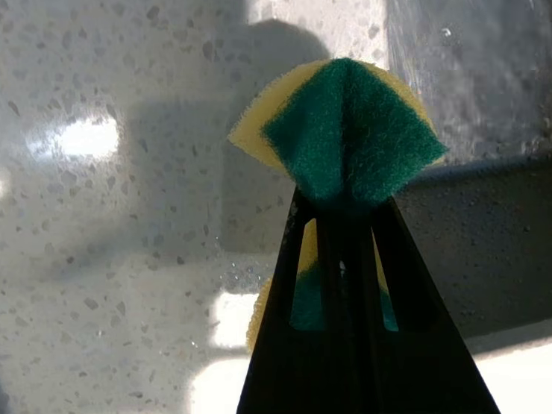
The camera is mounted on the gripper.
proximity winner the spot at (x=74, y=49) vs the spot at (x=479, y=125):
spot at (x=74, y=49)
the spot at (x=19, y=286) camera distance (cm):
16.5
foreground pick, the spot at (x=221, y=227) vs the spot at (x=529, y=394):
spot at (x=221, y=227)
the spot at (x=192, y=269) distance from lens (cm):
17.5
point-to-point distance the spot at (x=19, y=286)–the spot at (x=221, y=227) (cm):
7.0
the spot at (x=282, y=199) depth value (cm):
17.3
